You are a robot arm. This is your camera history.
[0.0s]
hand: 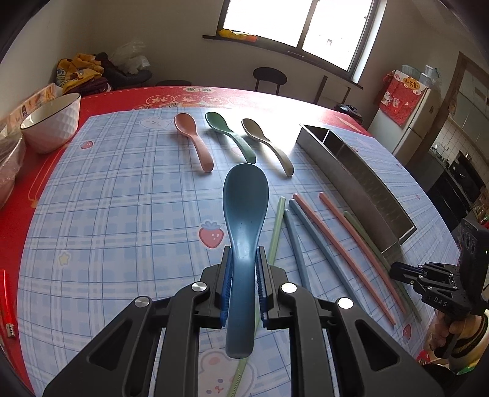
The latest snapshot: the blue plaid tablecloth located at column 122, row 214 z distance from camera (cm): 17
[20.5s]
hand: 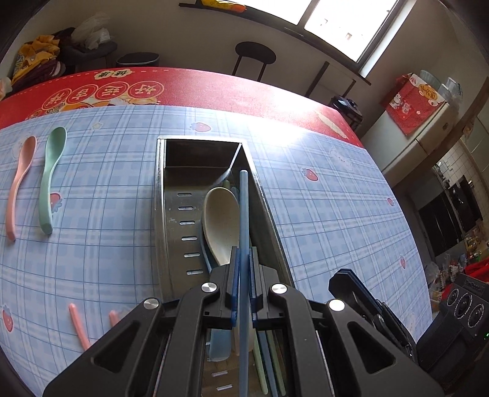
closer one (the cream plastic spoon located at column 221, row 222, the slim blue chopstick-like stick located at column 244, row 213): slim blue chopstick-like stick
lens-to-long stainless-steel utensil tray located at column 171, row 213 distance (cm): 17
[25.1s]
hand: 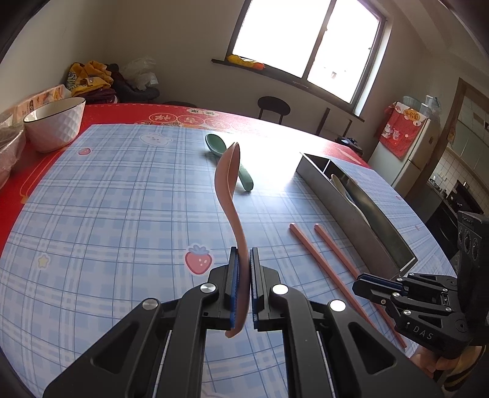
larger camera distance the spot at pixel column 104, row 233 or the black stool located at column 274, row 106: black stool located at column 274, row 106
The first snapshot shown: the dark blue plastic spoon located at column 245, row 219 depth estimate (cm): 14
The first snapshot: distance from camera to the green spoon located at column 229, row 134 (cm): 29
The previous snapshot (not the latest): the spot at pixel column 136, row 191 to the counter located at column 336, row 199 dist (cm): 28
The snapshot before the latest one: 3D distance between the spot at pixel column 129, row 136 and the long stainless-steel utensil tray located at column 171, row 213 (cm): 13
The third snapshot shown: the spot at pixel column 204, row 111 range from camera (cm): 53
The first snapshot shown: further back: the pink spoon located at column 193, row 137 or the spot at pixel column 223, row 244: pink spoon located at column 193, row 137
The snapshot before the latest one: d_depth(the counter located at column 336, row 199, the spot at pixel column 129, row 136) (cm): 7
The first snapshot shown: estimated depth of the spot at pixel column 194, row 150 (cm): 27
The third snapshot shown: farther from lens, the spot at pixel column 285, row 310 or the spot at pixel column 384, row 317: spot at pixel column 384, row 317
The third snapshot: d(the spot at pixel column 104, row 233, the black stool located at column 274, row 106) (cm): 133
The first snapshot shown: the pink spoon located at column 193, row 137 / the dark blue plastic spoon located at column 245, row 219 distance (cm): 18
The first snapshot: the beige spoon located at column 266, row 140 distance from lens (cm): 30
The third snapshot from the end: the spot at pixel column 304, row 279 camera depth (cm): 17
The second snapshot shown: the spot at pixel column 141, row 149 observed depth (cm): 20
